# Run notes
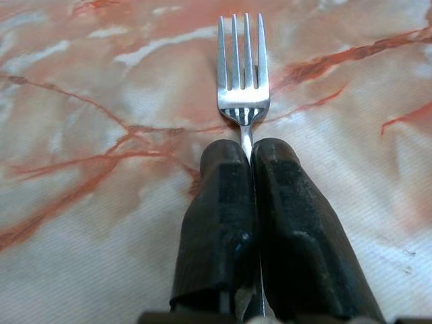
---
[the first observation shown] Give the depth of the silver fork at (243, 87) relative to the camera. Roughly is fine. 130 millimetres
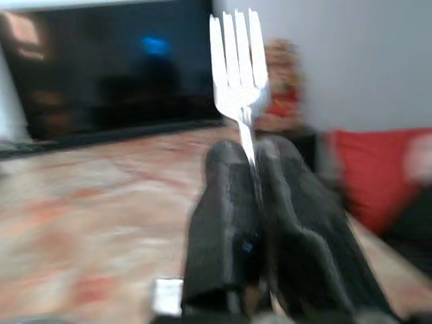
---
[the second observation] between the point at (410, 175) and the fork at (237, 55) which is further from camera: the point at (410, 175)
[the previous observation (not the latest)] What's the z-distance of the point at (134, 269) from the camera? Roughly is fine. 94 millimetres
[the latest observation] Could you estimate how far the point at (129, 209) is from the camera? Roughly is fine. 519 millimetres
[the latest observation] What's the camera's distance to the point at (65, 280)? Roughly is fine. 353 millimetres
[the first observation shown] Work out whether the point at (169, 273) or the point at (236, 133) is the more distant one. the point at (236, 133)
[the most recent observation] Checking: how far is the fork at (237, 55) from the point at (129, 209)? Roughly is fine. 455 millimetres
